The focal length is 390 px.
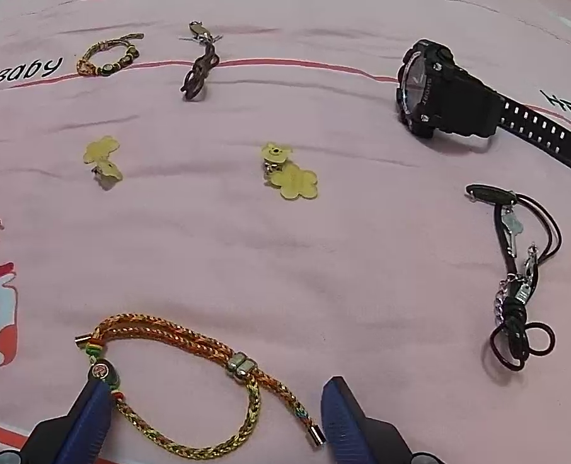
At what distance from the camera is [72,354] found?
0.118 m

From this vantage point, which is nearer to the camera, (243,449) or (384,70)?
(243,449)

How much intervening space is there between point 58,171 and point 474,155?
0.223 meters

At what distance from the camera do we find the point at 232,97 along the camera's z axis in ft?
0.709

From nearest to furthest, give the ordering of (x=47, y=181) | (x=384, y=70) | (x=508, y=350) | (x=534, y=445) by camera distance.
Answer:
(x=534, y=445)
(x=508, y=350)
(x=47, y=181)
(x=384, y=70)

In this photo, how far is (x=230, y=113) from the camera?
0.205 m

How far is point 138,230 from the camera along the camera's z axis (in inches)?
6.04

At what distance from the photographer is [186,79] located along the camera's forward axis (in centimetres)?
22.5

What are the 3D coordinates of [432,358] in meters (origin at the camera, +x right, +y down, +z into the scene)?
(0.052, 0.041, 0.121)

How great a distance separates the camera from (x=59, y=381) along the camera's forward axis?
0.111 meters

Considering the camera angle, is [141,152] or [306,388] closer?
[306,388]

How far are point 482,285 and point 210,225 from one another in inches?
4.43

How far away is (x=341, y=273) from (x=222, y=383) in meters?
0.058

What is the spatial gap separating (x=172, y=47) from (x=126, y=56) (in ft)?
0.116

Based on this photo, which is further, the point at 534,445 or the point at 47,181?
the point at 47,181

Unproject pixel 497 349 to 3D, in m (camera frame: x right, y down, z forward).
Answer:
(0.076, 0.037, 0.117)

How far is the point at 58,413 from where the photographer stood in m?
0.104

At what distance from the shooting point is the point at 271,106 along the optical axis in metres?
0.210

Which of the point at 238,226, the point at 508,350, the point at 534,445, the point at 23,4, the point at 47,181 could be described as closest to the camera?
the point at 534,445

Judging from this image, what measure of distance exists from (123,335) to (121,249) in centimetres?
3.9

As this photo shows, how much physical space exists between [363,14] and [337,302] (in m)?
0.299

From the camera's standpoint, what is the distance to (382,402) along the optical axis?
0.112 metres

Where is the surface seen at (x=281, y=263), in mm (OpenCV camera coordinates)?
(-1, 12, 143)
